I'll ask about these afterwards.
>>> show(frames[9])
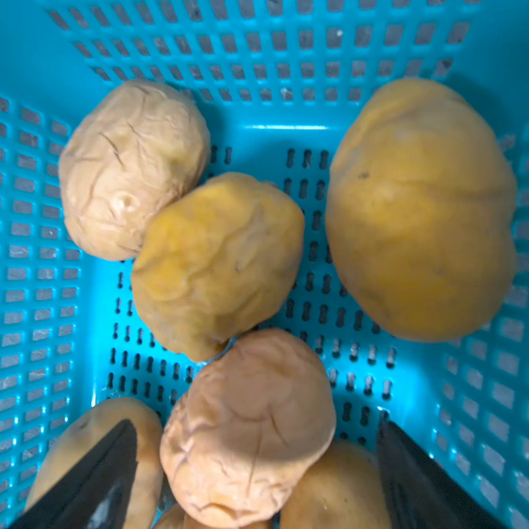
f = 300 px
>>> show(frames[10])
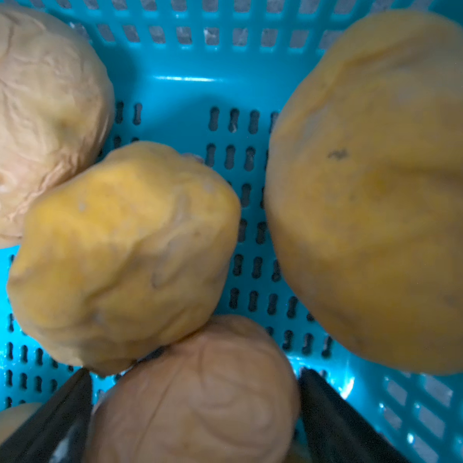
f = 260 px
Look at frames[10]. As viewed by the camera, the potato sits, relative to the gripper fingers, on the left.
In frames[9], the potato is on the right.
